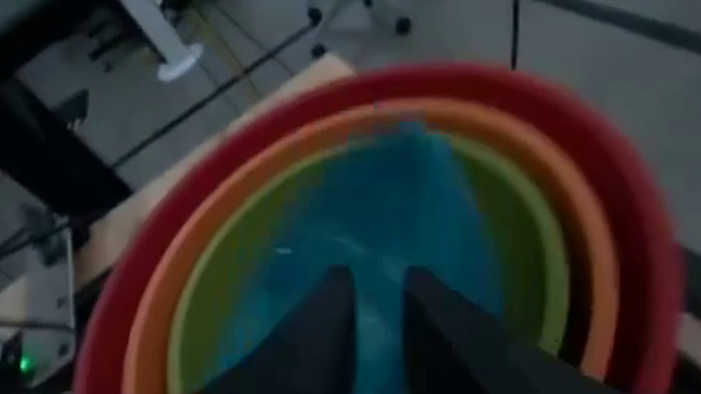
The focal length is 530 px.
> Estimate the camera's range to the spot at [434, 331].
I'd say 8.0 centimetres.
> whether the spot at [376, 52] is farther from the viewer than the spot at [578, 307]
Return a boolean.
True
> Are the camera and the spot at [486, 51] less than 78 centimetres apart? Return a boolean.
False
> What's the depth of the spot at [410, 34] in this frame?
I'd estimate 218.5 centimetres.
> Who's closer to the camera, the spot at [654, 248] or the spot at [408, 99]?
The spot at [654, 248] is nearer.
> What's the straight distance from the spot at [410, 34] over to the spot at [578, 307]?
About 212.5 centimetres.
